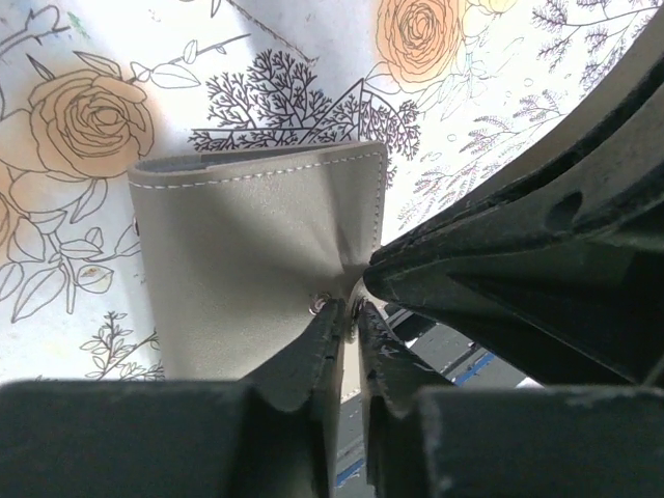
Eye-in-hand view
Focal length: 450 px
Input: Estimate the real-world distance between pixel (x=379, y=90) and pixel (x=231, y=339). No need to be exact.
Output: The distance is about 9 cm.
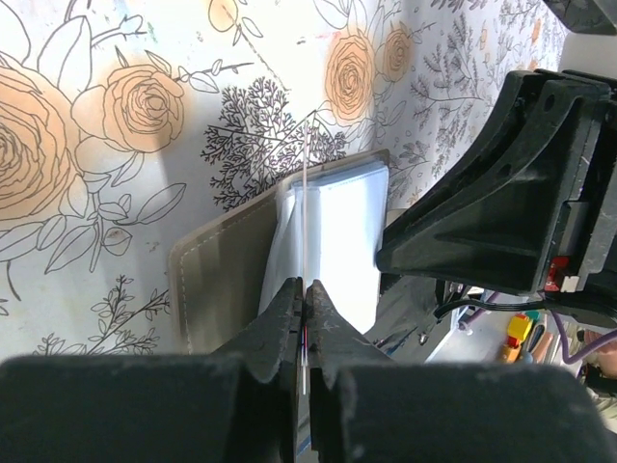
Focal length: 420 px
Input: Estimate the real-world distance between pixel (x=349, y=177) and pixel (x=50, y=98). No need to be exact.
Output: The distance is about 12 cm.
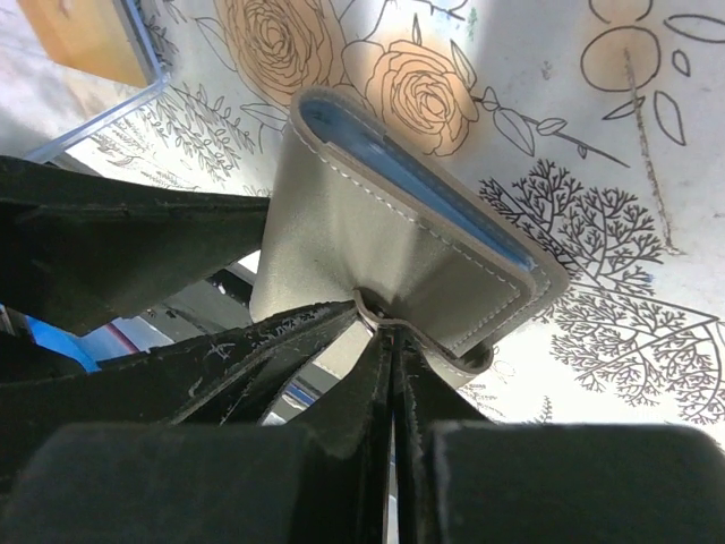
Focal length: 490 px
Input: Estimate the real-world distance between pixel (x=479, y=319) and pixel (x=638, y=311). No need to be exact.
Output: The distance is about 4 cm.
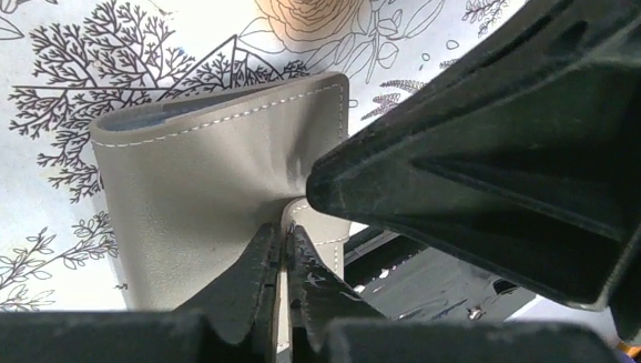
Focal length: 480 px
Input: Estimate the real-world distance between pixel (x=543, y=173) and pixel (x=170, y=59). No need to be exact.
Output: The distance is about 10 cm.
